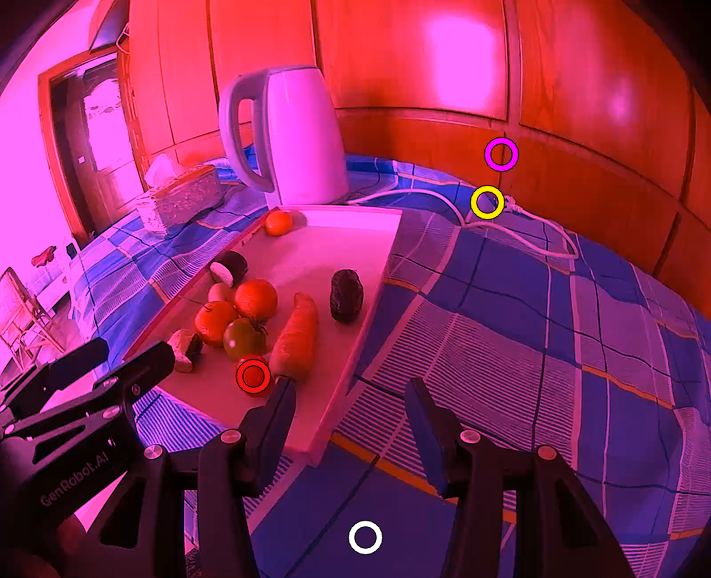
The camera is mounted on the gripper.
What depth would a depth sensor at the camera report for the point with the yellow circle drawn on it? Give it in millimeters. 394 mm
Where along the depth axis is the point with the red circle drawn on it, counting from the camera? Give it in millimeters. 167 mm
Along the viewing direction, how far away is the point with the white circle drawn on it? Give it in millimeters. 110 mm
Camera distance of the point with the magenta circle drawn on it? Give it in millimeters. 363 mm
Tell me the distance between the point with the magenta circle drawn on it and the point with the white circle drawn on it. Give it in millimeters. 533 mm
